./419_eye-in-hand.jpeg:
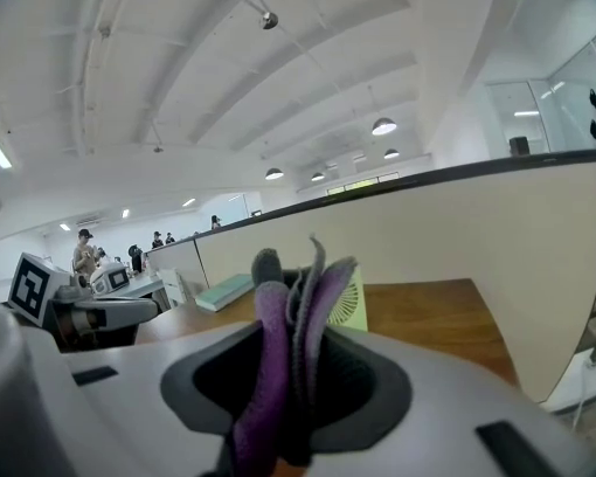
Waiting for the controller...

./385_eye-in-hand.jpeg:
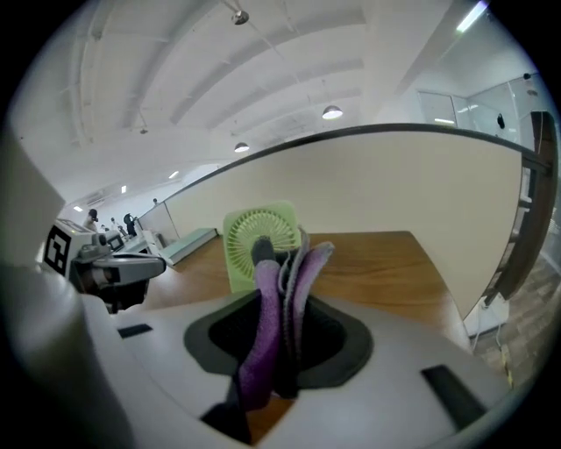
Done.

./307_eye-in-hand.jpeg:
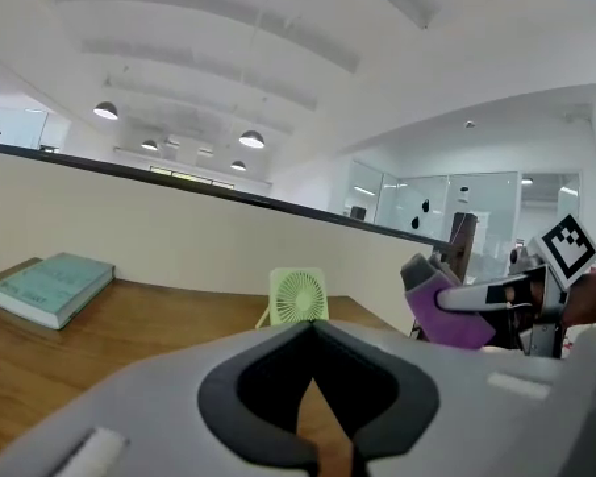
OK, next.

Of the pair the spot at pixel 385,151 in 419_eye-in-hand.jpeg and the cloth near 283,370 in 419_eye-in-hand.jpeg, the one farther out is the spot at pixel 385,151 in 419_eye-in-hand.jpeg.
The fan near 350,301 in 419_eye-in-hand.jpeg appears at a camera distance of 30 cm.
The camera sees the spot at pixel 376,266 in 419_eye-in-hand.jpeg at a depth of 48 cm.
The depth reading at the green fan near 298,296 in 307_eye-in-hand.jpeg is 36 cm.
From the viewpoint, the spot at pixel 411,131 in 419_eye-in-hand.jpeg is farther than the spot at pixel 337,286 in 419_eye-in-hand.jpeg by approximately 436 cm.
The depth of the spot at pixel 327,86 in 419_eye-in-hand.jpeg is 300 cm.
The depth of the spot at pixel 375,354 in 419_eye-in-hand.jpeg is 6 cm.
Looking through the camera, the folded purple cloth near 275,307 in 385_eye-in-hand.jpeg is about 9 cm away.
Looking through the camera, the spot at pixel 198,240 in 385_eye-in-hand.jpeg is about 51 cm away.
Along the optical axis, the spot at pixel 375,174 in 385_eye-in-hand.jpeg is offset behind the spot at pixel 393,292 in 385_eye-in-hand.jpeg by 11 cm.
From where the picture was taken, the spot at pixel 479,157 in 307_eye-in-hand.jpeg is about 242 cm away.
